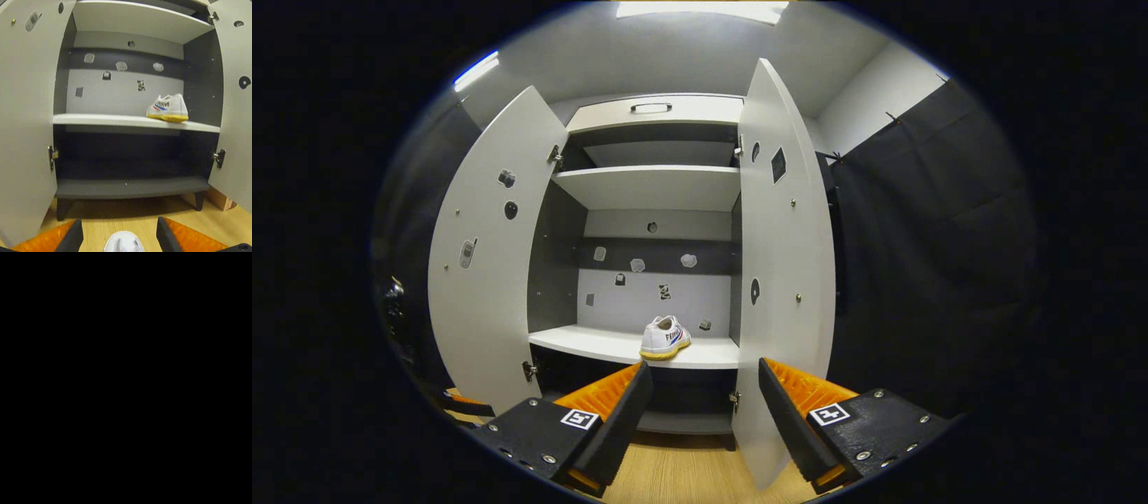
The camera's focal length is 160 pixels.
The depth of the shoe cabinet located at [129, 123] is 15in.
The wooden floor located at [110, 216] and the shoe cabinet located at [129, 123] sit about 13in from each other.
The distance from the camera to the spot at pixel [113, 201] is 19in.
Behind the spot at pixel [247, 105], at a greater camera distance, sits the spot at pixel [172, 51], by 13in.
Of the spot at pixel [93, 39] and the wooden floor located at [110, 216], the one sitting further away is the spot at pixel [93, 39].
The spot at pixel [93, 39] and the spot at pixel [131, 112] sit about 16in from each other.
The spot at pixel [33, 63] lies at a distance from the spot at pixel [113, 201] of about 20in.
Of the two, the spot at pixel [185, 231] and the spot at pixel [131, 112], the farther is the spot at pixel [131, 112].
